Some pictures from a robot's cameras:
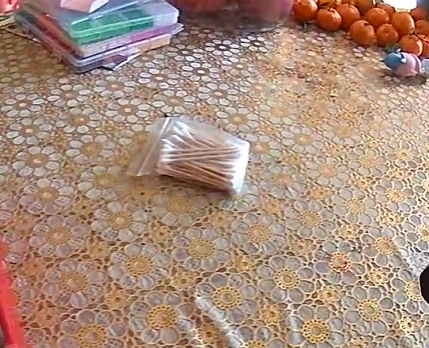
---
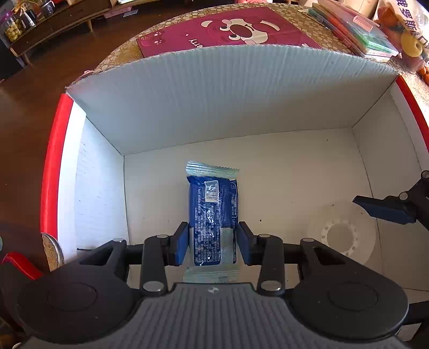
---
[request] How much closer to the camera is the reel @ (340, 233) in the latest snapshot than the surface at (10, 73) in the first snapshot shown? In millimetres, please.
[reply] 390
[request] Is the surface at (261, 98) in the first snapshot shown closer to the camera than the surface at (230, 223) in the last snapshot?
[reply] No.
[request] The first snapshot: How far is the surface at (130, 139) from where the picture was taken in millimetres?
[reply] 454
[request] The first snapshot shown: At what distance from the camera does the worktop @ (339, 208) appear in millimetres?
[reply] 420
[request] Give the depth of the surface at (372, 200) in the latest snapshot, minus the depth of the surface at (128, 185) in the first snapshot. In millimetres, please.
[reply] -287
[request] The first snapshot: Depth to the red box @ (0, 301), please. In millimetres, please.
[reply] 199
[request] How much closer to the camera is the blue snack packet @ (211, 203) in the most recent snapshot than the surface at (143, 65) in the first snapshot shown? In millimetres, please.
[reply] 393
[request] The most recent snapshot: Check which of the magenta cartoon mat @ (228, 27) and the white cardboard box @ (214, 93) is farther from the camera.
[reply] magenta cartoon mat
